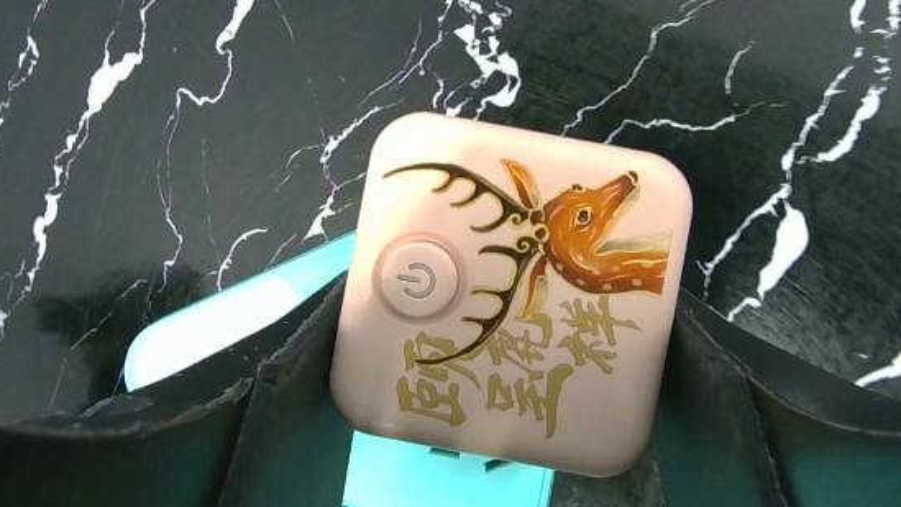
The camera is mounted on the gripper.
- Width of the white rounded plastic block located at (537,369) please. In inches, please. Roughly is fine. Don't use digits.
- two inches
